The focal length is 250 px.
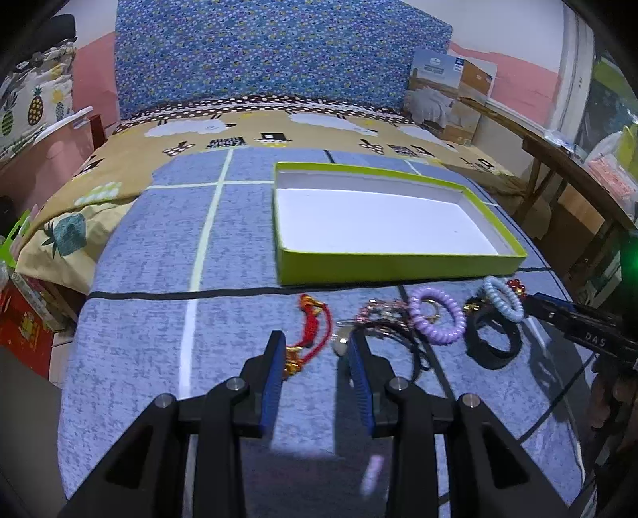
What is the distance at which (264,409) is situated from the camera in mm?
70

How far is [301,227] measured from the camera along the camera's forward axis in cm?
22.4

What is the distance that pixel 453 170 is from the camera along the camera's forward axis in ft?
2.227

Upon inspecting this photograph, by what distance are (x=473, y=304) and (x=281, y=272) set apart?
16.0 centimetres

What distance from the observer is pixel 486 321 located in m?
0.178

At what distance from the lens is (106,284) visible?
14.4 cm

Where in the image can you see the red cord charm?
[309, 339]

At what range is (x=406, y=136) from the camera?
0.905m

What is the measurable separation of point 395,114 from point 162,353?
5.275 ft

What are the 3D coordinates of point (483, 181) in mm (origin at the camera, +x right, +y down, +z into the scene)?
(563, -310, 641)

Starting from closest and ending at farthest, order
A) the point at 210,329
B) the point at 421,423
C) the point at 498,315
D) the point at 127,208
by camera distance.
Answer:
the point at 421,423 < the point at 210,329 < the point at 498,315 < the point at 127,208

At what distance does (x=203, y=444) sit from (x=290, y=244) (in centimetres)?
17.3

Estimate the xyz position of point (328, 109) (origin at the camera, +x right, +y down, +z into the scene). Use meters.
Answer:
(0.065, -0.823, 1.032)

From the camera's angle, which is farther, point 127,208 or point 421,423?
point 127,208

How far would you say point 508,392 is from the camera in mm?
130

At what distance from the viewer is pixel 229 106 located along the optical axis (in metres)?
0.885

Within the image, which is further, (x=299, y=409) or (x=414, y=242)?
(x=414, y=242)

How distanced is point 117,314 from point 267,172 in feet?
0.809
